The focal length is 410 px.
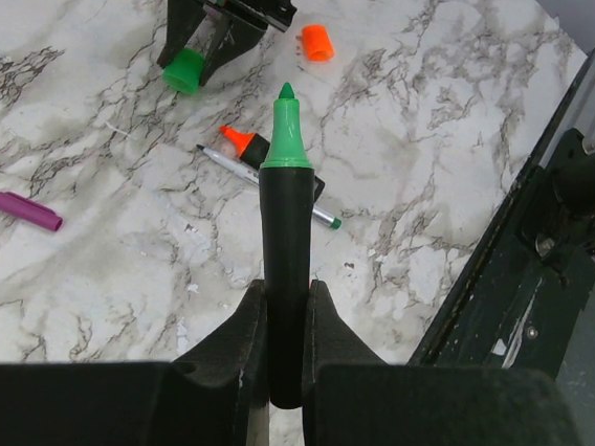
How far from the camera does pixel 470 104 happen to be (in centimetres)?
47.3

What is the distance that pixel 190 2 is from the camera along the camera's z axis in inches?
10.60

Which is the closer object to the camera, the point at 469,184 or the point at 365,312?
the point at 365,312

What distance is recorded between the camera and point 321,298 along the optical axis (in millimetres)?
122

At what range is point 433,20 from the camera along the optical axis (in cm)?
49.5

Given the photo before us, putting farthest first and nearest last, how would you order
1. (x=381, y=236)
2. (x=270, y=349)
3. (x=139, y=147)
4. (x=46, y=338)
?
(x=381, y=236) → (x=139, y=147) → (x=46, y=338) → (x=270, y=349)

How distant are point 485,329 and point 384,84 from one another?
26.9 centimetres

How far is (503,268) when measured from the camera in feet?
1.356

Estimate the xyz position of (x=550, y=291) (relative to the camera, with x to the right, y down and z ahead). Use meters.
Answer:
(0.270, 0.073, 0.423)

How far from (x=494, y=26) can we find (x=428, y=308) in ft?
1.309

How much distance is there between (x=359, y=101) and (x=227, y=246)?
205mm

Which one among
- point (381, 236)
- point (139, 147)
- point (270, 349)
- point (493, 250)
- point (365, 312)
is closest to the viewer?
point (270, 349)

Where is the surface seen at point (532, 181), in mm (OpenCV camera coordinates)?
(270, -48, 461)

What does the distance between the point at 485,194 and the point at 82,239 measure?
38.6cm

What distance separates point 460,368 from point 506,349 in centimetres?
41.2

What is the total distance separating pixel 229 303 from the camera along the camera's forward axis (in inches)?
12.26

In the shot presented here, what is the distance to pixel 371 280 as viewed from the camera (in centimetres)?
35.8

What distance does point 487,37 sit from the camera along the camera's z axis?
0.522 metres

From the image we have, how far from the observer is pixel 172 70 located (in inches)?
12.63

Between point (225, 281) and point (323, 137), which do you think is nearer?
point (225, 281)

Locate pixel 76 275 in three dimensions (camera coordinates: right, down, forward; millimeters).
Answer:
(-151, 36, 283)

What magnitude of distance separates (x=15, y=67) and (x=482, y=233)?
1.422 feet

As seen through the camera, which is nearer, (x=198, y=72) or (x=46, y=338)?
(x=46, y=338)
